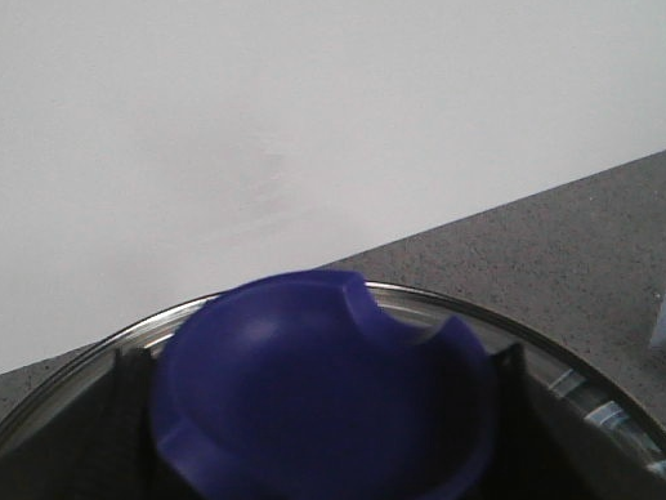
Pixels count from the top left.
Input: Depth reading at point <267, 249>?
Output: 0.453 m
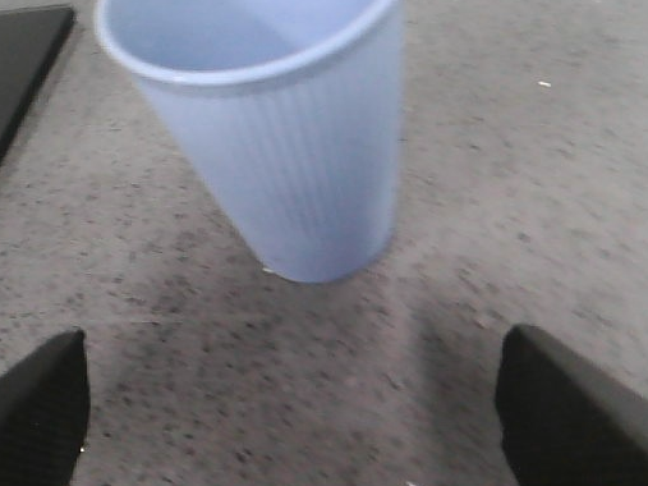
Input: Depth reading at point <487, 157>?
Output: 0.253 m
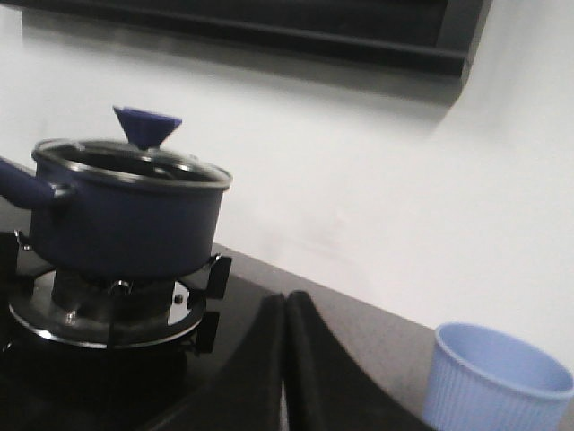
Input: Depth reading at point <550, 409>?
Output: 0.237 m
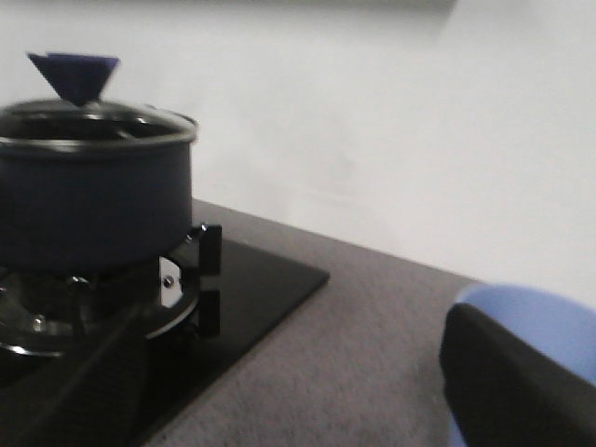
Input: Depth reading at point <464, 298>?
Output: 0.244 m
